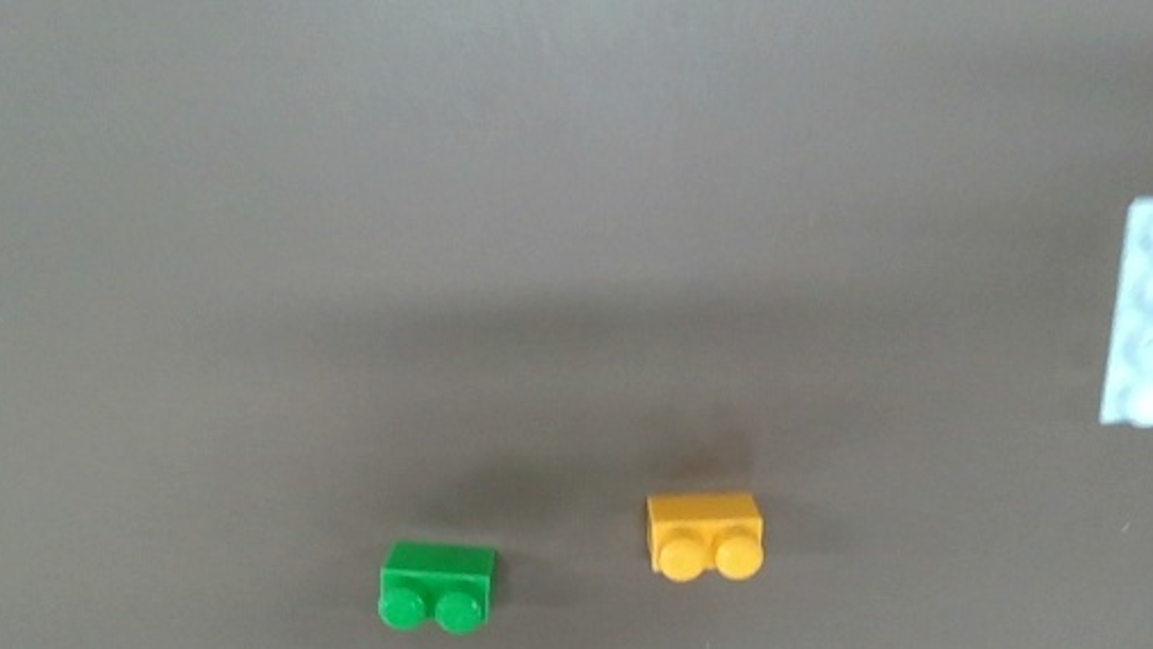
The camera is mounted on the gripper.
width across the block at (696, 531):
0.064 m
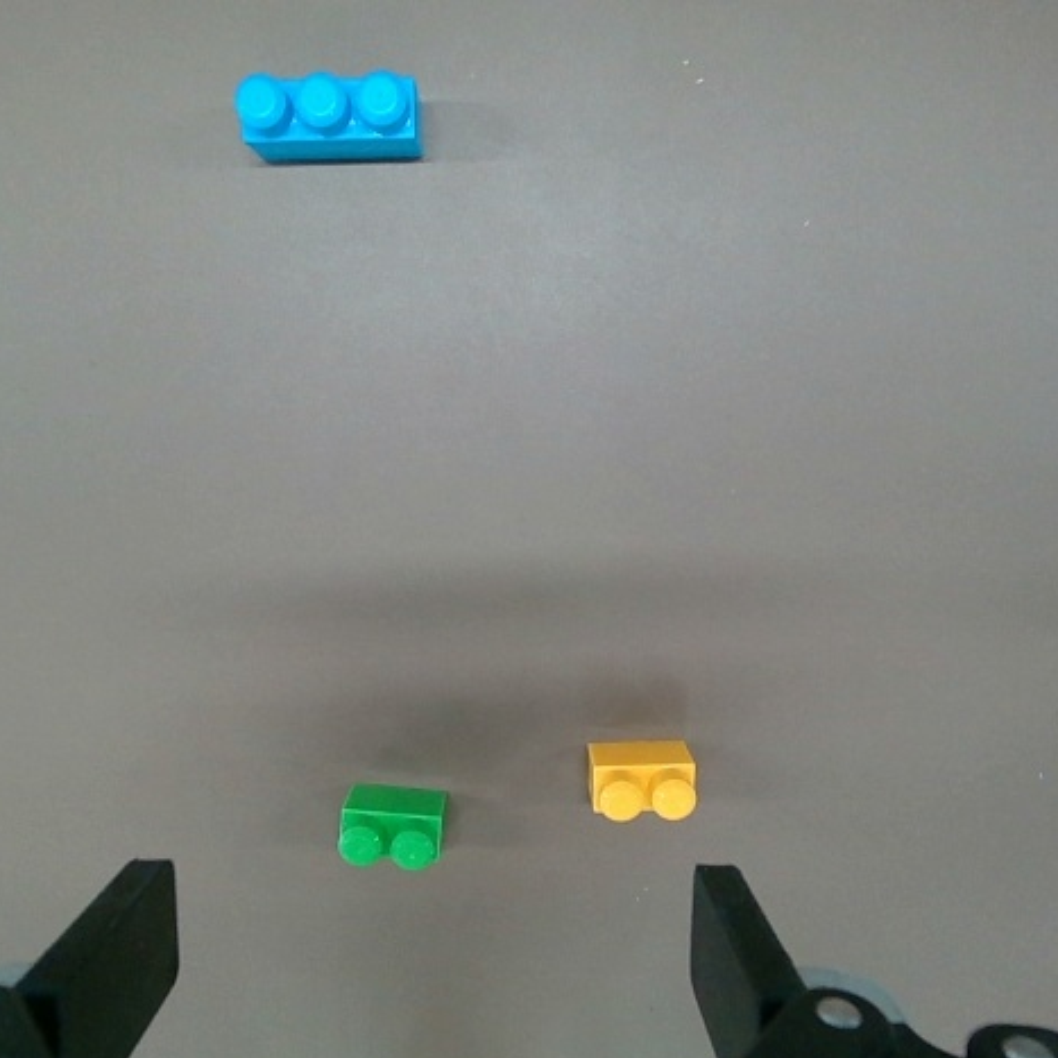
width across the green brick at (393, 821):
0.062 m
